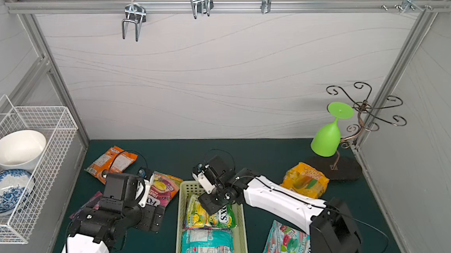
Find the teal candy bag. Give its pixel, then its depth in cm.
(195, 243), 90.6 cm
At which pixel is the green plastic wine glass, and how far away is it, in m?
(326, 142), 0.926 m
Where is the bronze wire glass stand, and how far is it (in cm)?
(335, 167), 113.4 cm
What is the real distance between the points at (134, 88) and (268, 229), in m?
0.707
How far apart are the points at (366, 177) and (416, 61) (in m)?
0.448
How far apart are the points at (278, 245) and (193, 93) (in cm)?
64.0
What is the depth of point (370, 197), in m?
1.079
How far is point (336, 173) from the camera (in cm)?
113.4
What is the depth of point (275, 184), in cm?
64.9
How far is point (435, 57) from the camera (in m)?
0.888
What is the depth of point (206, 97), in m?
1.115
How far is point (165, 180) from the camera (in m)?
1.092
